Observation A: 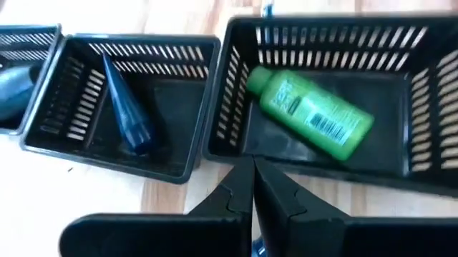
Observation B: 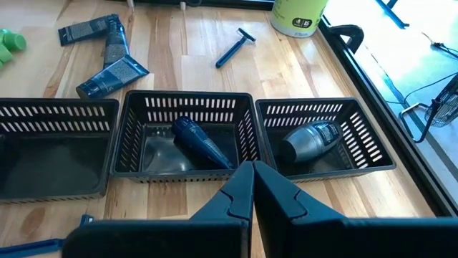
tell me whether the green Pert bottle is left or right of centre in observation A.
Right
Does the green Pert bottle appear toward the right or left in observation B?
Left
